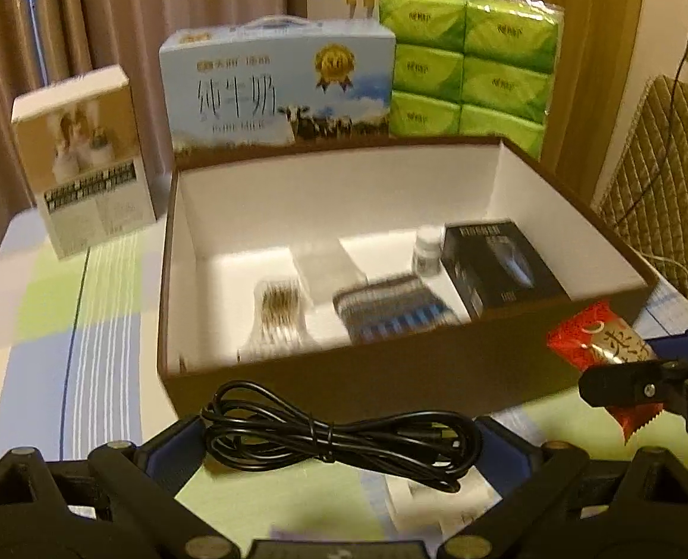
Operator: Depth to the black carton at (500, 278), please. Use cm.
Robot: 37.4 cm
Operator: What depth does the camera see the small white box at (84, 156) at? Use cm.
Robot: 39.9 cm
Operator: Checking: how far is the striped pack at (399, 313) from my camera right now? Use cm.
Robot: 36.6 cm
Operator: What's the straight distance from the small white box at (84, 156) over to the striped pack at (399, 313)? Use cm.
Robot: 35.9 cm
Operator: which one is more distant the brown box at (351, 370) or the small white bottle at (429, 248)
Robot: The small white bottle
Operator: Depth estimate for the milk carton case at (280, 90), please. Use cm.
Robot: 48.2 cm
